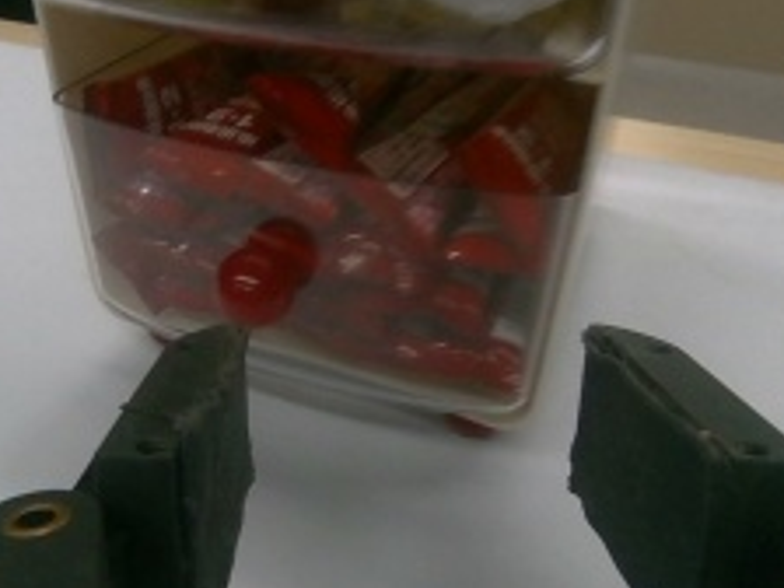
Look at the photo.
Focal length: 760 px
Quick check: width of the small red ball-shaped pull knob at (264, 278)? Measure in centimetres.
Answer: Around 1.6 cm, I'd say.
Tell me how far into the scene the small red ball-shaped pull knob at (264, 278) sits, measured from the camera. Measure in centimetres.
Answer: Close to 15.9 cm.
